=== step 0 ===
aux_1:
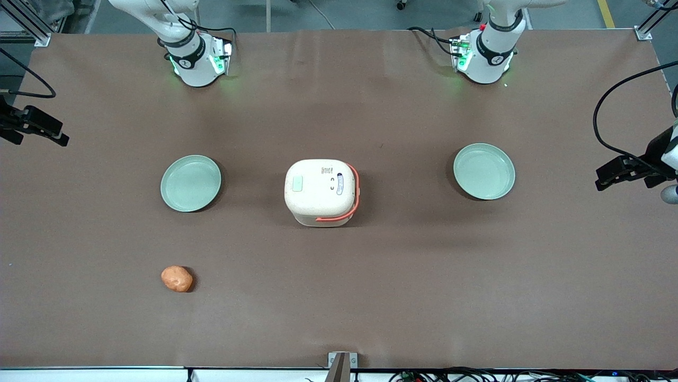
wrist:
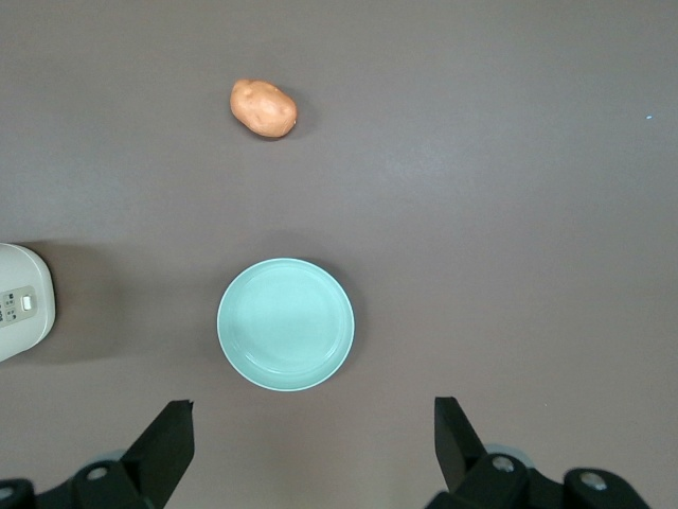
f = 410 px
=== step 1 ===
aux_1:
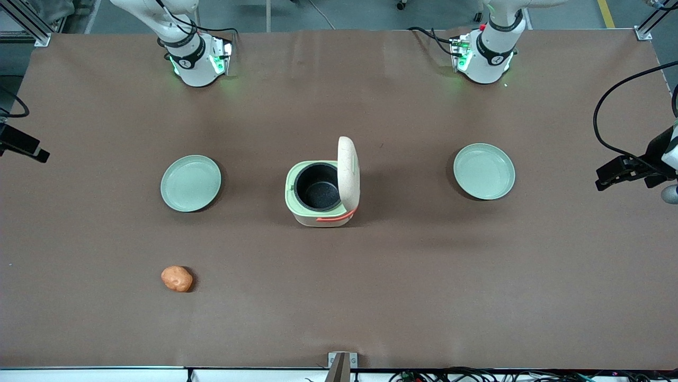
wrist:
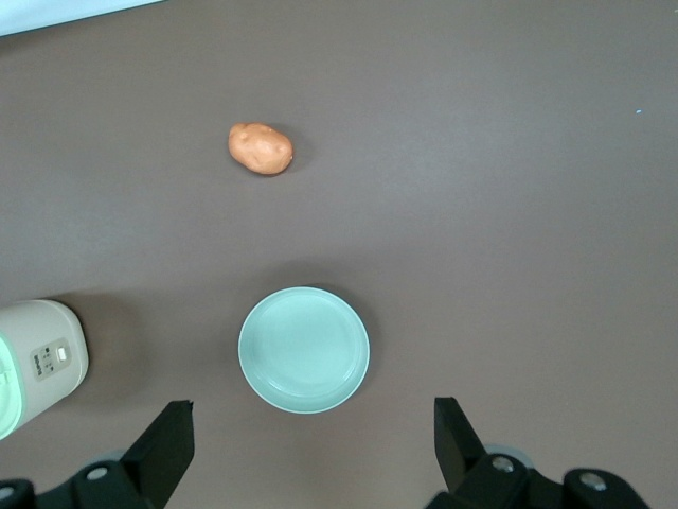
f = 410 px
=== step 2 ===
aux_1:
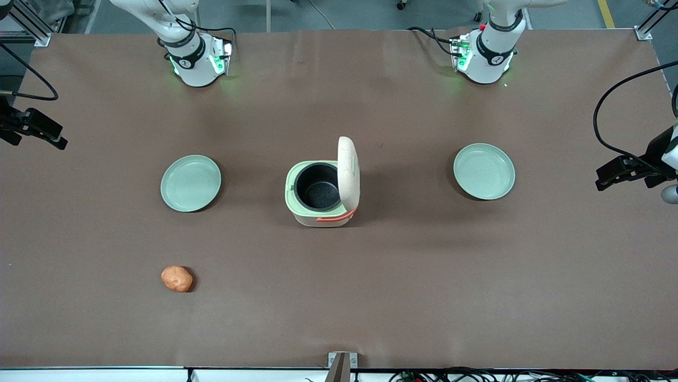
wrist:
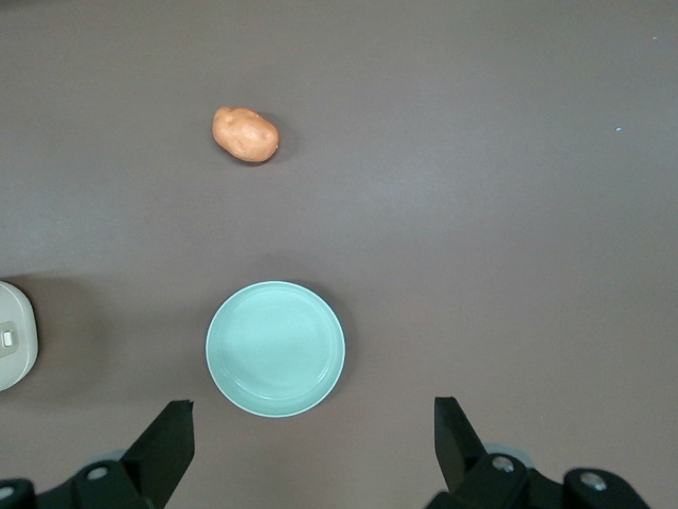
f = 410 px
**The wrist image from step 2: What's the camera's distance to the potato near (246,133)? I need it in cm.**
It's about 53.6 cm away.

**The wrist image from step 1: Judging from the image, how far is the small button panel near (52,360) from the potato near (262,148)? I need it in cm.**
It's about 41.6 cm.

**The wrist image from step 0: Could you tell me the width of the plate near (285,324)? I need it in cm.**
Just about 19.9 cm.

